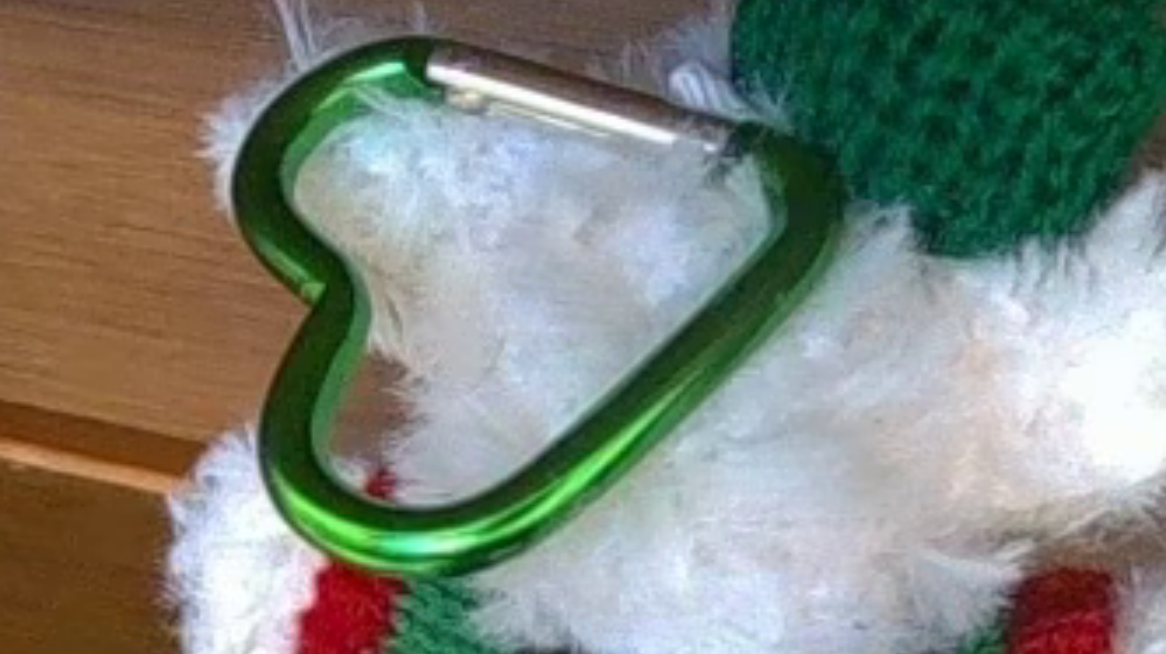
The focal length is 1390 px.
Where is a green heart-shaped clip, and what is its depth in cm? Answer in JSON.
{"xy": [467, 533], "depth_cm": 8.2}
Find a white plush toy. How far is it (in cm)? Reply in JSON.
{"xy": [989, 393], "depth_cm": 8.9}
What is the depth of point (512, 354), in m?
0.088
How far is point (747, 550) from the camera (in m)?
0.083
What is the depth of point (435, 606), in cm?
9.2
